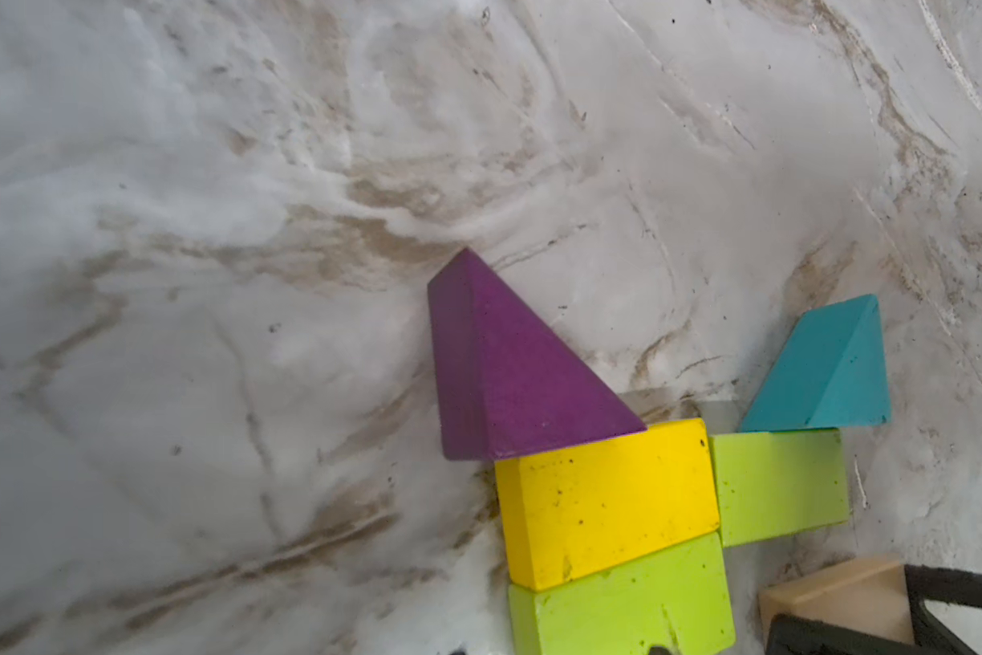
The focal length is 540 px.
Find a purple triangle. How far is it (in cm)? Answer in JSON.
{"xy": [504, 371], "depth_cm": 11.0}
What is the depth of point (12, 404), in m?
0.095
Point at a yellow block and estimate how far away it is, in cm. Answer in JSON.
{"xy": [604, 495], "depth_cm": 13.5}
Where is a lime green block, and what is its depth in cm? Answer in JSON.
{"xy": [779, 483], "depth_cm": 16.7}
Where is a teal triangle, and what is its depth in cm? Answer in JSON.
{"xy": [829, 371], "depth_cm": 16.8}
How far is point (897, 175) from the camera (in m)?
0.254
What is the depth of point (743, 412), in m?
0.184
